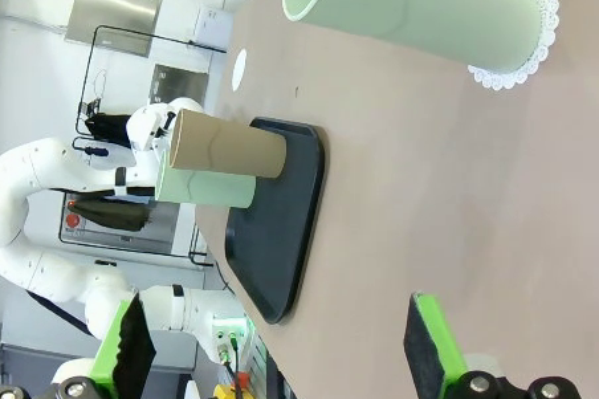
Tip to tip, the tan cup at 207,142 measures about 162 mm.
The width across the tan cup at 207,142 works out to 72 mm.
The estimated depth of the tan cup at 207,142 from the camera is 639 mm.
